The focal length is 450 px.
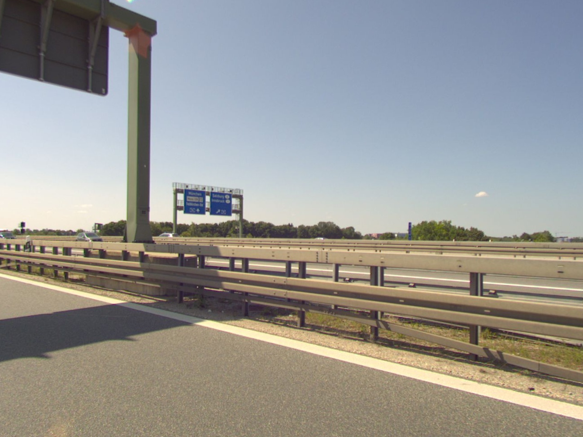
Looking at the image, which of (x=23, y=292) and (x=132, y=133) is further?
(x=132, y=133)

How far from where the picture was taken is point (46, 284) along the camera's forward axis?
12130 millimetres

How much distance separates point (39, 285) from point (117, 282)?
7.75 ft

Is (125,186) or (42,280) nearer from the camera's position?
(125,186)

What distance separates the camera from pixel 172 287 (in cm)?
933

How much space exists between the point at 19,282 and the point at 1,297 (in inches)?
138

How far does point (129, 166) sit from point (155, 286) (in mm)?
3927

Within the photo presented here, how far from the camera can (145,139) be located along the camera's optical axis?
12009 mm

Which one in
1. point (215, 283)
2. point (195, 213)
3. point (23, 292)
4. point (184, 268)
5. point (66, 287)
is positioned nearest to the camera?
point (215, 283)

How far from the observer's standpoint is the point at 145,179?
39.2 feet

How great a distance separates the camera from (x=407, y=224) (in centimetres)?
6130

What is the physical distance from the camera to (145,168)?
11976mm

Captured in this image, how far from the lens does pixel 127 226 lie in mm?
12001

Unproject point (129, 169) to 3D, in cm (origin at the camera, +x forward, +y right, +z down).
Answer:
(1202, -448, -131)

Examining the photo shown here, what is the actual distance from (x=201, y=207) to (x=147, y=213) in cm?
6805

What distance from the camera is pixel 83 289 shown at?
11.5 metres

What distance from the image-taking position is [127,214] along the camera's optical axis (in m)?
12.1

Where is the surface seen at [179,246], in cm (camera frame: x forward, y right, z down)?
(900, -233, 56)

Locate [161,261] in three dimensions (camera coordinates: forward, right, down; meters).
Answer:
(10.29, -3.09, 0.98)

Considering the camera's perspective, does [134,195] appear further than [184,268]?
Yes

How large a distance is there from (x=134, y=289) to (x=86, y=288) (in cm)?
192

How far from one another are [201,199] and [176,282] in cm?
7183

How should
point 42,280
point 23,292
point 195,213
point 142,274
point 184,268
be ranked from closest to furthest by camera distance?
point 184,268 < point 142,274 < point 23,292 < point 42,280 < point 195,213
